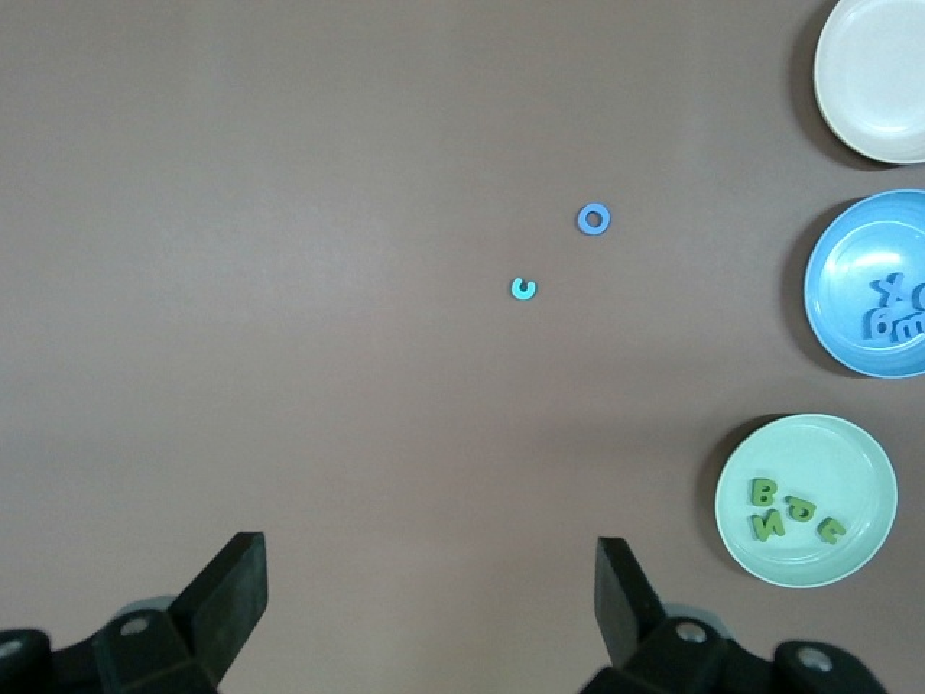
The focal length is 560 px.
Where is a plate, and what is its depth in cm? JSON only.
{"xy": [820, 461], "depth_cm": 62.4}
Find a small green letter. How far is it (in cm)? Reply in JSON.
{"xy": [762, 487], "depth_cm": 62.4}
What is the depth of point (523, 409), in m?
0.630
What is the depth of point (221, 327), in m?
0.625
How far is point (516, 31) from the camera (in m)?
0.587
